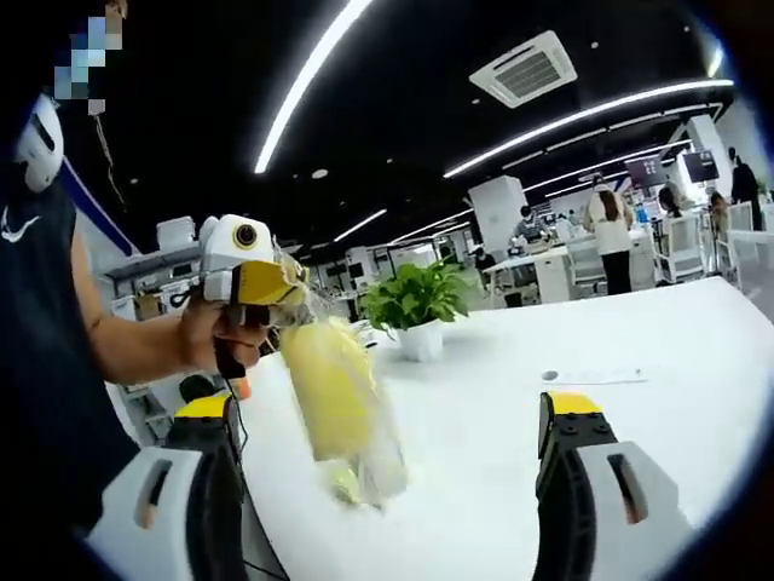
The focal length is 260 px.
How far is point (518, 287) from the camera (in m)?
3.90
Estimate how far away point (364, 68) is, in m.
1.62
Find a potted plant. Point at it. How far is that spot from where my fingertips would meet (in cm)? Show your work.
Where the fingertips would meet: pixel (409, 389), depth ≈ 12.8 cm
Potted plant: pixel (409, 303), depth ≈ 71.6 cm
Ahead = object depth - fingertip depth = 71.6 - 12.8 = 58.8 cm
Right of the fingertips ≈ 4.7 cm
Down from the fingertips ≈ -0.6 cm
Straight-line distance = √(ahead² + right² + down²) = √(58.8² + 4.7² + (-0.6)²) = 59.0 cm
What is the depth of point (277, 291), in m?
0.14
